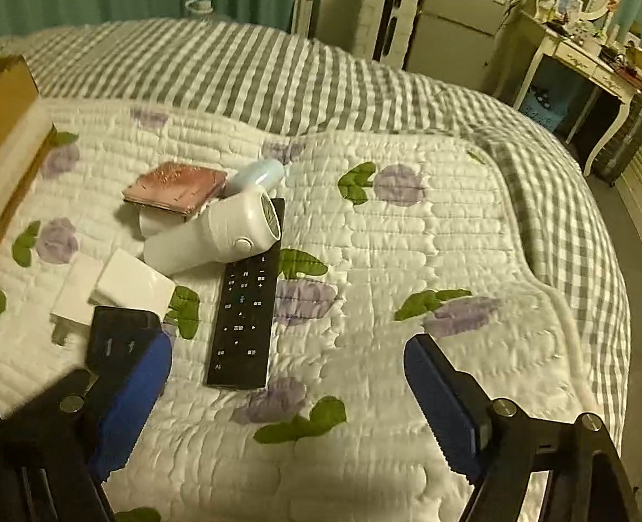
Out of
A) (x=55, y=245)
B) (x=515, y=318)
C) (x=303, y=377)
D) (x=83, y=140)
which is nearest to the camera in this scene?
(x=515, y=318)

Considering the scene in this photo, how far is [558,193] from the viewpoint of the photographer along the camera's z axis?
269 millimetres

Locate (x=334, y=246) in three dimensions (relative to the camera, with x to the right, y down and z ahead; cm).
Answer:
(1.0, -1.1, 26.2)

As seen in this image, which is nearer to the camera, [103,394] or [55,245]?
[103,394]

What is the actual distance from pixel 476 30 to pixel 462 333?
5.682 ft

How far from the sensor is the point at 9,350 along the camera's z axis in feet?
0.572

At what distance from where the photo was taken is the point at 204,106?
302 millimetres

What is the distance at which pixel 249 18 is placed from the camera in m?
1.761

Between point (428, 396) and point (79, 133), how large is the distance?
1.231 feet

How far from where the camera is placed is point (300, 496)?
0.135 meters

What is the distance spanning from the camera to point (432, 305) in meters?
0.205

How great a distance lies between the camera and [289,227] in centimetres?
27.6

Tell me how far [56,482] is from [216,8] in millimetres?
2429

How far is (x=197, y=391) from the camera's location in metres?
0.201

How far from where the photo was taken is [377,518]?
12.0 cm

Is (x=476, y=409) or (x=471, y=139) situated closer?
(x=476, y=409)

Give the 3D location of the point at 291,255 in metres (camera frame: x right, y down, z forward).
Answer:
(-0.022, -0.004, 0.260)

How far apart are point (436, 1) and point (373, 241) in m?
1.581

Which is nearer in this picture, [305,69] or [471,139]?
[471,139]

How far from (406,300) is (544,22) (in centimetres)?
189.6

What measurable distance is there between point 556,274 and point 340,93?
0.293 m

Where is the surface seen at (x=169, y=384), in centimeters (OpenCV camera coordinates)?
(-9.8, 8.3, 20.1)

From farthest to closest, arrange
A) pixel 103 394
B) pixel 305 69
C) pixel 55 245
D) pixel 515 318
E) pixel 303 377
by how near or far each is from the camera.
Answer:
pixel 305 69
pixel 55 245
pixel 303 377
pixel 515 318
pixel 103 394
